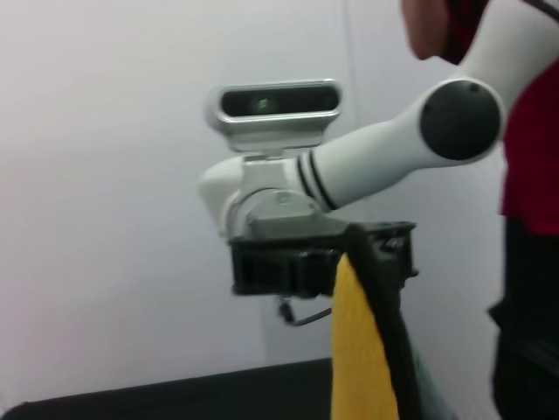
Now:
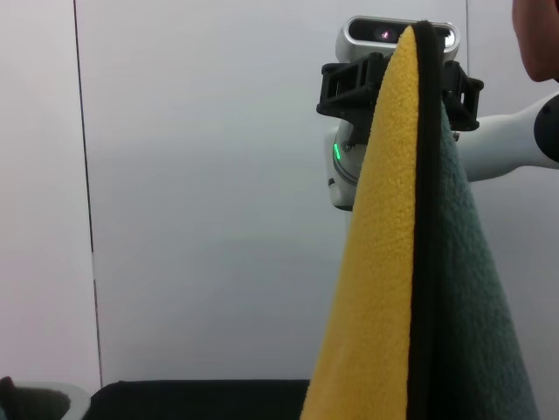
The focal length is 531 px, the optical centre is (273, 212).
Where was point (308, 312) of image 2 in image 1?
[212, 306]
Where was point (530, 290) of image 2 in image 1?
[419, 250]
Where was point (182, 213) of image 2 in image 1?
[64, 219]
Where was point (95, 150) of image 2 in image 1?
out of view
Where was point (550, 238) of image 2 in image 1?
[433, 200]
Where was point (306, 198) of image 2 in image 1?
[198, 190]
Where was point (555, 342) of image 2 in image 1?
[443, 295]
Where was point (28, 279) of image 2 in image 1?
out of view
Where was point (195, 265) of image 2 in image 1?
[84, 273]
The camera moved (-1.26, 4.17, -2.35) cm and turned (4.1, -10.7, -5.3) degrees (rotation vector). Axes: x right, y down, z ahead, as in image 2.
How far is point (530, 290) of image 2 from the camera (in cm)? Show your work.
In image 1: (419, 250)
Lens distortion: small
With the camera's turn undone = (419, 250) rotated by (-4.1, 10.7, 5.3) degrees = (528, 312)
Shift in y = 312 - 290 = 22 px
Pixels from centre = 312 - 212 = 100 px
Depth = (focal length × move down - pixels from centre × move ahead) / shift = (531 × 4.17 - 100 × (-2.35)) / 22 = (2214.27 - (-235)) / 22 = 2449.27 / 22 = 111.3 cm
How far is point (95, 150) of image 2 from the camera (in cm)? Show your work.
In image 1: out of view, so can't triangulate
Estimated depth ≈ 80.6 cm
